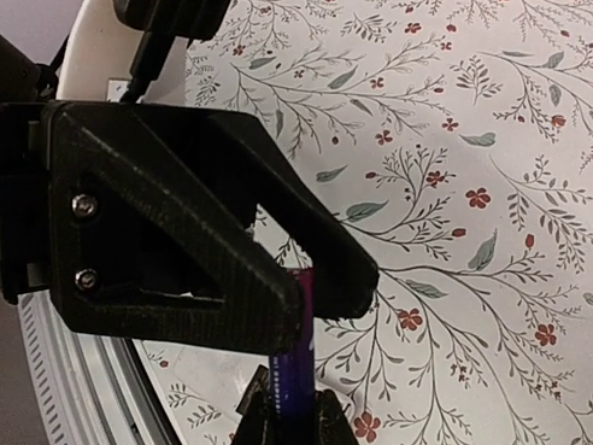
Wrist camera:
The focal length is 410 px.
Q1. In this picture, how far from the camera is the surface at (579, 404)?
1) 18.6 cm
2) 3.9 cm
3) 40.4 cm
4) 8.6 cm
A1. 1)

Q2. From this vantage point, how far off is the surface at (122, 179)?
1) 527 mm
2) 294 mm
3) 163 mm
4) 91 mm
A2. 4)

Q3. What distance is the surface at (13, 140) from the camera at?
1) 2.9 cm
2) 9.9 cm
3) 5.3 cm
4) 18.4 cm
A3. 2)

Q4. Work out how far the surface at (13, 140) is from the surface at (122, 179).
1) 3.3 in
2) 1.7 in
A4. 2)

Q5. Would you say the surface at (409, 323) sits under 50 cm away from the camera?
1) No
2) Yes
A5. 2)

